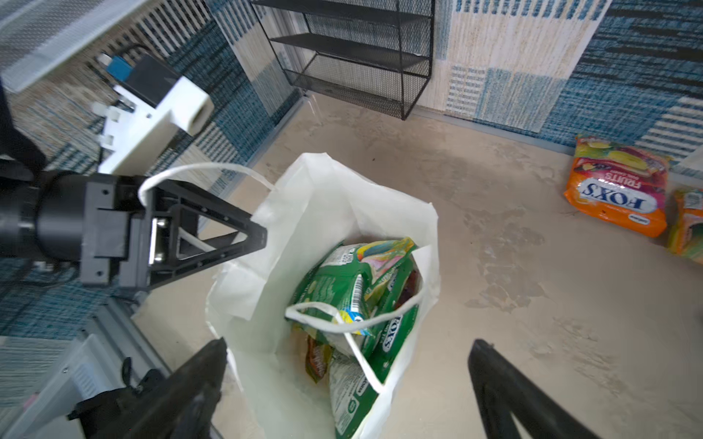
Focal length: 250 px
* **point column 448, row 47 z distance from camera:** 49.3 centimetres.
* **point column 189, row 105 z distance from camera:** 17.7 centimetres.
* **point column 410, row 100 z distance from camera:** 51.5 centimetres.
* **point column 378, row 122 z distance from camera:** 62.1 centimetres.
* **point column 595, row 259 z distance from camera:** 38.7 centimetres.
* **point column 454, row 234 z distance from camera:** 45.1 centimetres.
